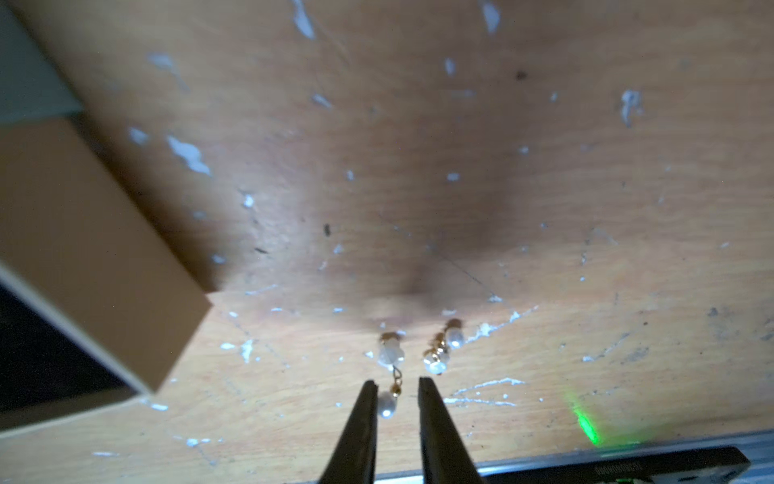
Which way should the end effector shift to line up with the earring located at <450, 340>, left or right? Right.
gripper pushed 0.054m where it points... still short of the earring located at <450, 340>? No.
